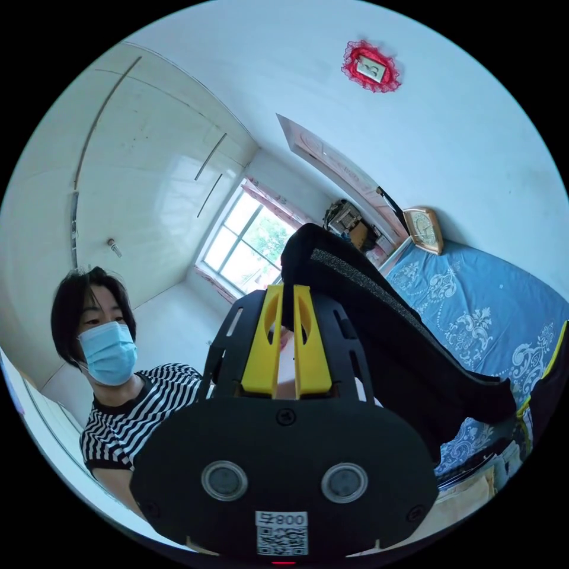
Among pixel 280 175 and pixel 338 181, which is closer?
pixel 338 181

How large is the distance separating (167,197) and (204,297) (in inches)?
117.79

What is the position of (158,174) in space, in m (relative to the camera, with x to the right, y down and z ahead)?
(-1.690, -1.520, 1.505)

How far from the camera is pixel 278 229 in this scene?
3625 mm

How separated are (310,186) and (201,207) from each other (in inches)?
88.77

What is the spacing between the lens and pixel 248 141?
235.8 cm

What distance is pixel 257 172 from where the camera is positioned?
300.4 cm

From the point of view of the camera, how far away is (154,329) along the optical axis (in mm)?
2897

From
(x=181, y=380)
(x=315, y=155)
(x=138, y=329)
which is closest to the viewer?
(x=181, y=380)

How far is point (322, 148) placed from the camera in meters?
1.449

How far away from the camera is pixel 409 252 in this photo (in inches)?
48.33

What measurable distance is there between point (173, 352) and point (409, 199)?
4362 mm

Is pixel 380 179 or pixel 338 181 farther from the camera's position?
pixel 338 181

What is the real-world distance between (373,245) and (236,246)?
10.159 feet

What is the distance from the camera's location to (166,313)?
3353 millimetres

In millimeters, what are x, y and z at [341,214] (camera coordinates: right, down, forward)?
(926, -1232, 2518)

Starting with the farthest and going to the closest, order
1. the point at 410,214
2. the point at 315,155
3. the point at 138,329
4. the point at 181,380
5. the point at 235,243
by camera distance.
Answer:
the point at 235,243
the point at 138,329
the point at 315,155
the point at 410,214
the point at 181,380

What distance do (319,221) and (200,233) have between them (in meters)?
2.810

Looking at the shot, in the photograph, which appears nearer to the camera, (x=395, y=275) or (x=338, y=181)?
(x=395, y=275)

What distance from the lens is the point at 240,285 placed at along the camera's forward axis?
434.2 centimetres

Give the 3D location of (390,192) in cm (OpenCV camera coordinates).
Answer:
(88.7, -82.2, 111.2)

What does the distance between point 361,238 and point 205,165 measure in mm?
2948

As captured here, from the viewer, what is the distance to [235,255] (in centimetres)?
406.9
